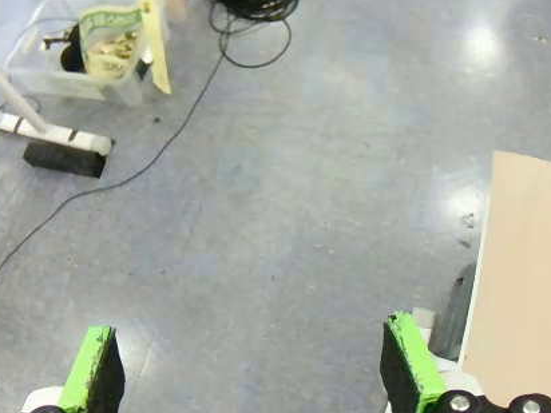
The depth of point (59,127) is 1.54 m.
The camera's distance to point (318,218) comes out to 1.35 m.
Point (129,389) is at a depth of 1.24 m.
